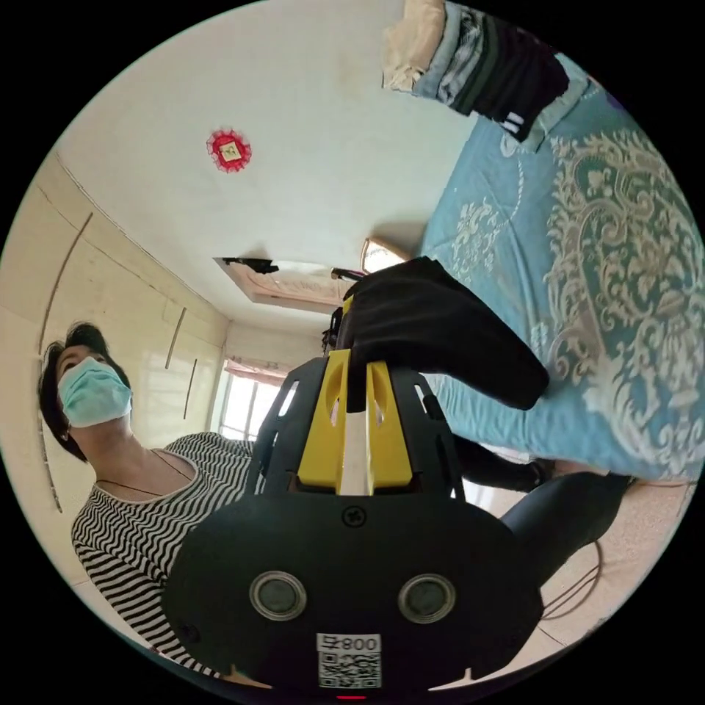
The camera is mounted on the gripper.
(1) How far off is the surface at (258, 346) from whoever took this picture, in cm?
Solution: 429.4 cm.
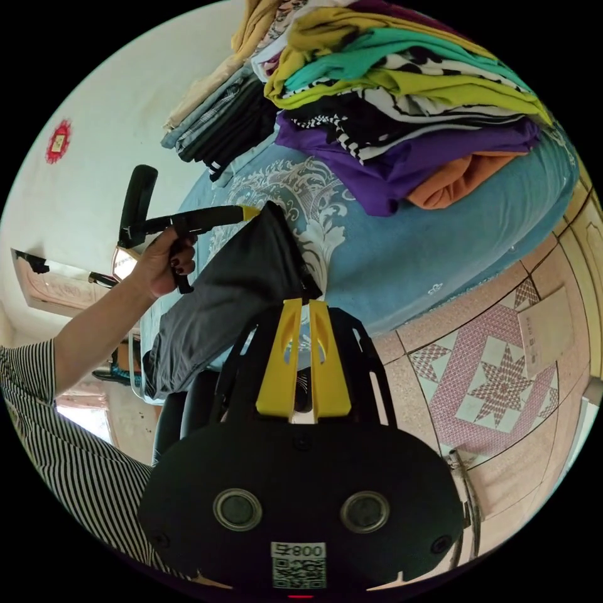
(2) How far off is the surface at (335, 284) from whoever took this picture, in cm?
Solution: 26.2 cm.
